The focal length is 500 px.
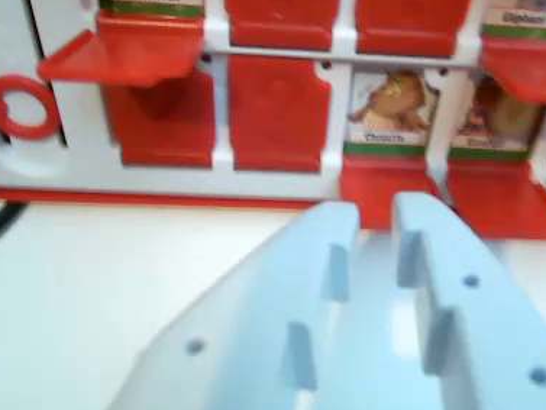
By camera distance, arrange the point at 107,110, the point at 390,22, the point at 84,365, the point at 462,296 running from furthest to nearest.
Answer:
the point at 84,365 → the point at 107,110 → the point at 390,22 → the point at 462,296

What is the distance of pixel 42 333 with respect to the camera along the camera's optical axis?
16.7cm

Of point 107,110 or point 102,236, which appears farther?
point 102,236

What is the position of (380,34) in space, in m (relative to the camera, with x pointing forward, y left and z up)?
(0.115, -0.025, 0.041)

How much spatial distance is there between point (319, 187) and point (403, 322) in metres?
0.05

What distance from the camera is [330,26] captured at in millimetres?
116

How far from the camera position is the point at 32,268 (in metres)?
0.17

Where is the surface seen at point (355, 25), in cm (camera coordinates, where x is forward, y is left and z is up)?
(11.7, -2.0, 4.4)

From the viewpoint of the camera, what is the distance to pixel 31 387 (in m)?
0.17

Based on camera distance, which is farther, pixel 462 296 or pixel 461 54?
pixel 461 54

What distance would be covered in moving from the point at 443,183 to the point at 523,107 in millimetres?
31

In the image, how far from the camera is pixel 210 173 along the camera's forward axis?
148 millimetres

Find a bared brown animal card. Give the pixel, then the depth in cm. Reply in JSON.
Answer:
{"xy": [390, 106], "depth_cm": 13.8}

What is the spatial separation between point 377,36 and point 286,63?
0.079ft

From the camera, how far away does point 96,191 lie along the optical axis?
159 mm

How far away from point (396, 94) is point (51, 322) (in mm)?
124

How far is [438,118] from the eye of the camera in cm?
13.4

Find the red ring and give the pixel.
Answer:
(21, 107)

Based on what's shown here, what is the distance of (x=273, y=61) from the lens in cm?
12.5
